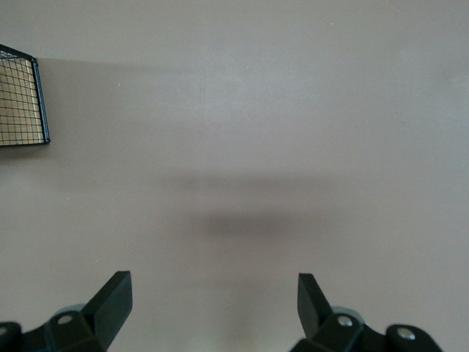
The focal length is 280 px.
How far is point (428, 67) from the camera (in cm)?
50.3
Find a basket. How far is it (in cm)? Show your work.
Position in the image: (22, 102)
Edge pixels: (25, 53), (25, 144)
Size in pixels = 144 − 53 = 91 px
True size ≈ 15.9 cm
Depth = focal length × true size ÷ size in pixels = 280 × 15.9 ÷ 91 = 48.9 cm
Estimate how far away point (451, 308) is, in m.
0.588
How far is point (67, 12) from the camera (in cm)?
49.6
